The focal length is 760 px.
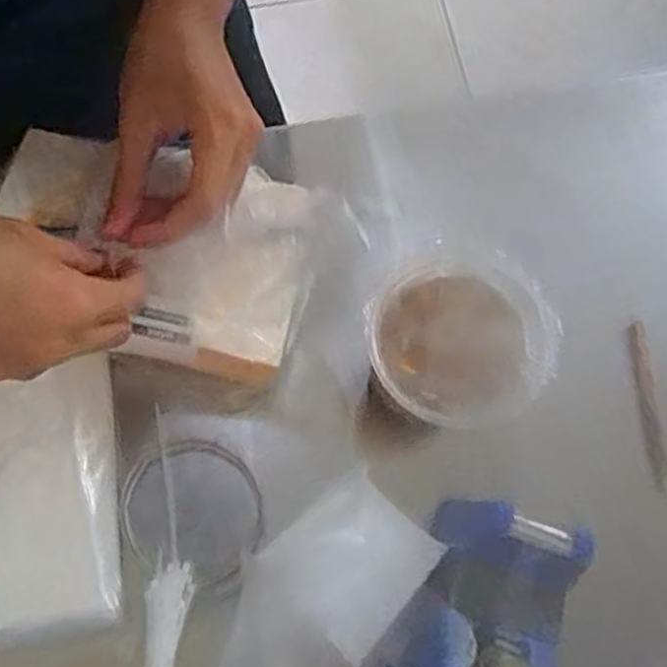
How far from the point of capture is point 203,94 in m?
0.363

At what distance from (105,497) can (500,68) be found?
1.380 m

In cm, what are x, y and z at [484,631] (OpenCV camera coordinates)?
(7.0, 14.1, 37.1)

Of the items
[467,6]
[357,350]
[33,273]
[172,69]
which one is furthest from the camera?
[467,6]

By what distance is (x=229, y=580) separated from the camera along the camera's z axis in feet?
1.354

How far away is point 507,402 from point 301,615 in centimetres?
15.9

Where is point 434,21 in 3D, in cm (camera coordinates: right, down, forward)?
(20.5, -64.5, 159.7)

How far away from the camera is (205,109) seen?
36.1 centimetres

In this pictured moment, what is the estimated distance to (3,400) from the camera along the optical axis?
1.368 ft

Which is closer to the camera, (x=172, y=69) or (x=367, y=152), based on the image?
(x=172, y=69)

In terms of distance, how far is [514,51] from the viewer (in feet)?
5.193

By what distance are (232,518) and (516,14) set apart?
1478 mm

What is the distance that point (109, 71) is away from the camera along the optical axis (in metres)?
0.409

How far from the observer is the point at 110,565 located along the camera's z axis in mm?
402

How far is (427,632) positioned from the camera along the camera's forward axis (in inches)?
15.12

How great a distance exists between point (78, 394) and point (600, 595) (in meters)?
0.325

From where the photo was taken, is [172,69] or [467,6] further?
[467,6]

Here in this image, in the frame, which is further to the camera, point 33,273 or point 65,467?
point 65,467

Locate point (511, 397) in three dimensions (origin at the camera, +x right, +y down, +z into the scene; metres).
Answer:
(0.084, 0.030, 0.374)

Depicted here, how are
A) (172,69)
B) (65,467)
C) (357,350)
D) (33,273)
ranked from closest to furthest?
(33,273) → (172,69) → (65,467) → (357,350)

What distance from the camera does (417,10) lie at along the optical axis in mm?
1598

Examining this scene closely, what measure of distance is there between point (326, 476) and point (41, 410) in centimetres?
17.0

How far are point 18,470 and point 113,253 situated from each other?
135 mm
